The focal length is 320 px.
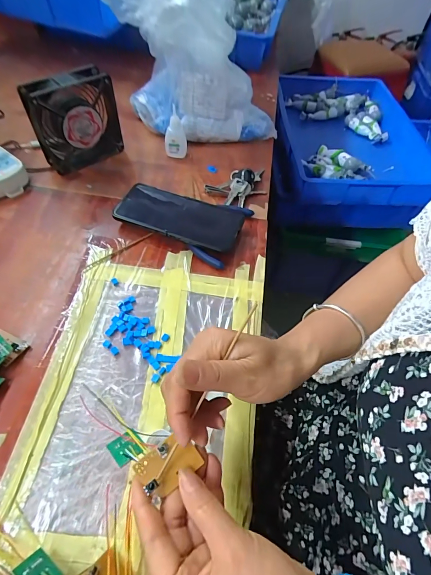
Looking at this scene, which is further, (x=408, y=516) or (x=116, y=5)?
(x=116, y=5)

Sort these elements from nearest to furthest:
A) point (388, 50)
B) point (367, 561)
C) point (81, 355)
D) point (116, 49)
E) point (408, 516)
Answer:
point (408, 516), point (367, 561), point (81, 355), point (116, 49), point (388, 50)

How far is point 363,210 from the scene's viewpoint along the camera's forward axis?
89.8cm

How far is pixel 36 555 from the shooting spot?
0.249 meters

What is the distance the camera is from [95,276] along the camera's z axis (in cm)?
41.8

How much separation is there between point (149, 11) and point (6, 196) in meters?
0.415

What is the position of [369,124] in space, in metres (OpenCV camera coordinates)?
(0.510, -0.542, 1.073)

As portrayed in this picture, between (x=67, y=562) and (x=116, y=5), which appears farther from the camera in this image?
(x=116, y=5)

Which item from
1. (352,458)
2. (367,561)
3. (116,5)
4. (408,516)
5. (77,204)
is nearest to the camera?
(408,516)

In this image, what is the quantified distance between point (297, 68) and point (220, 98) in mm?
1729

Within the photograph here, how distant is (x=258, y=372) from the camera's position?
0.741ft

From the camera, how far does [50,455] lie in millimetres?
299

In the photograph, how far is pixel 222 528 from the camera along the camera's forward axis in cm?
19.1

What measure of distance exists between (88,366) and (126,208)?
0.756 feet

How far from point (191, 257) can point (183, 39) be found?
38.4cm

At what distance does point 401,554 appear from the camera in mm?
182

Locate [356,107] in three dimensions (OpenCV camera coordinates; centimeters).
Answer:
(50.9, -65.1, 116.7)

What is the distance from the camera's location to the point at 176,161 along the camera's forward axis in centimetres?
58.0

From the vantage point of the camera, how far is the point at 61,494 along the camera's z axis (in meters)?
0.282

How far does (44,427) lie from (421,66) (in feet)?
8.965

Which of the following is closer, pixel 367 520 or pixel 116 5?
pixel 367 520

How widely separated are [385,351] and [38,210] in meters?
0.508

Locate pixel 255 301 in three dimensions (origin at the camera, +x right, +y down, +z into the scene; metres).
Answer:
(0.049, 0.018, 0.402)
